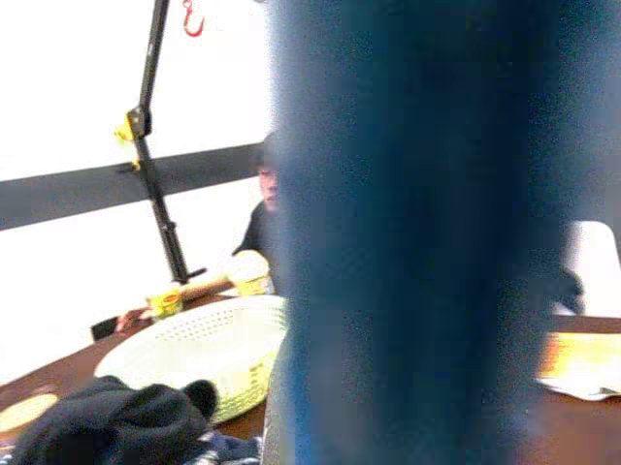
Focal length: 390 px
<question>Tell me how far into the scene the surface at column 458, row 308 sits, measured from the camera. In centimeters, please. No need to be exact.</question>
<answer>Maybe 8 cm.</answer>
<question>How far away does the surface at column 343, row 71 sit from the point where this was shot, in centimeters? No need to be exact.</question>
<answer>Estimated at 10 cm.</answer>
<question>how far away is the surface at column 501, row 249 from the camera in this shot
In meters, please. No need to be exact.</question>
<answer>The camera is 0.08 m from the surface at column 501, row 249.</answer>
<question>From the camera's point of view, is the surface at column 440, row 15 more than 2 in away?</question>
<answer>yes</answer>
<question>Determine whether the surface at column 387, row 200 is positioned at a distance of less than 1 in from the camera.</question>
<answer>no</answer>
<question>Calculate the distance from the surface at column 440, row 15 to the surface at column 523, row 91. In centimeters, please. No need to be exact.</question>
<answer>Around 2 cm, point to point.</answer>
